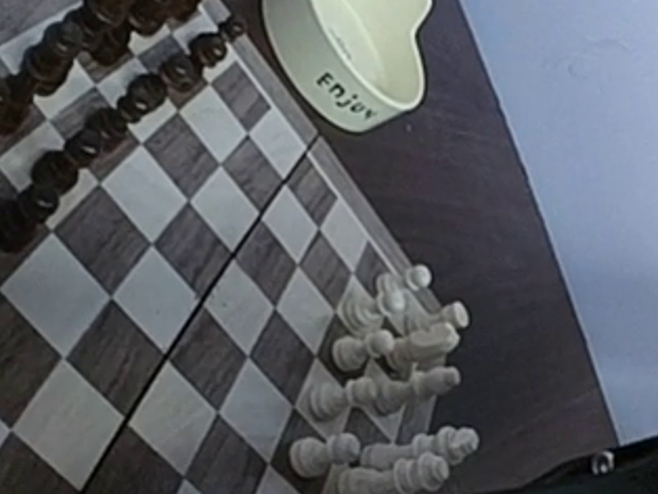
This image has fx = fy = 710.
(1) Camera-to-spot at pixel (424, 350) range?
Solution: It's 13 inches away.
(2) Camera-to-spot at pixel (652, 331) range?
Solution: It's 28 inches away.
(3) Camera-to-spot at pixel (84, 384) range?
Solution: It's 8 inches away.
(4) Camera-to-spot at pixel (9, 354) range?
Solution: It's 8 inches away.
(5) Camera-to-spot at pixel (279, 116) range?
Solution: It's 14 inches away.
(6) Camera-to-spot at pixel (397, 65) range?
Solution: It's 20 inches away.
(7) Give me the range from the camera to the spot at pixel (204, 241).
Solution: 11 inches from the camera.
